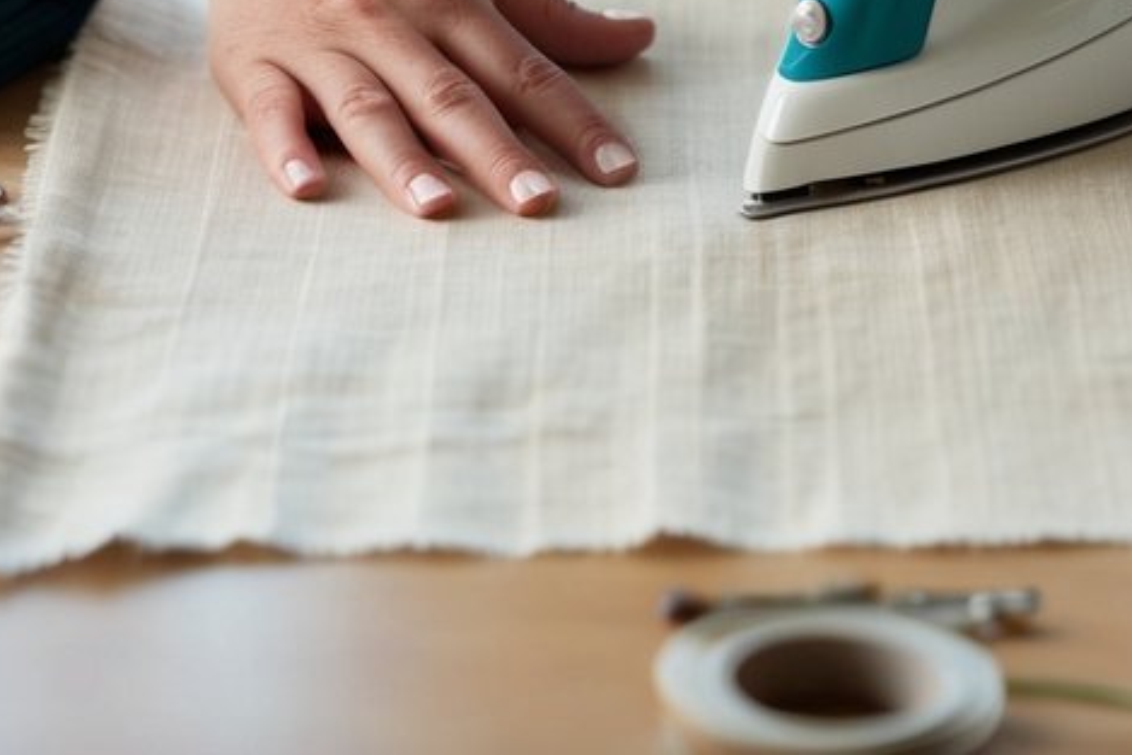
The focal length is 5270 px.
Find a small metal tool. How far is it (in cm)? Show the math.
Position in the image: (867, 594)
Edges: (657, 601), (1041, 609)
Size in the image = sqrt((1041 - 657)^2 + (609 - 601)^2) = 384 px
Real size: about 9.0 cm
Depth = focal length * real size / size in the image = 5270 * 9.0 / 384 = 123.5 cm
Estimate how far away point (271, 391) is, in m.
1.330
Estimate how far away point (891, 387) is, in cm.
133.9
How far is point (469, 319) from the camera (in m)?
1.364
